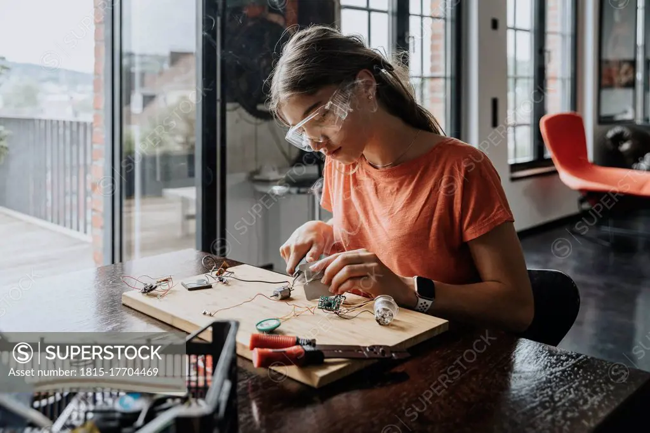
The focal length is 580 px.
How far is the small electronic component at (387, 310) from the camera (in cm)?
106.6
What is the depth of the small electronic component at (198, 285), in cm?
129.1
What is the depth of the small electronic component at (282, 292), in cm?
120.3
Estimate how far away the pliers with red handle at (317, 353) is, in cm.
91.3
